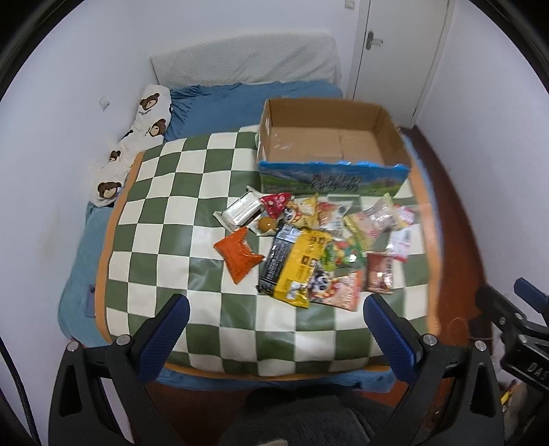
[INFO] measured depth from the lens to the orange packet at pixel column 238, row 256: 0.406 metres.
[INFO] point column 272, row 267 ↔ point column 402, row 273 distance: 0.268 metres.
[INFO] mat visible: Yes.
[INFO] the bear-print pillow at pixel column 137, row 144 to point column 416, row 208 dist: 1.280 metres.
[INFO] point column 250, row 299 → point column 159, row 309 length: 0.195 metres.
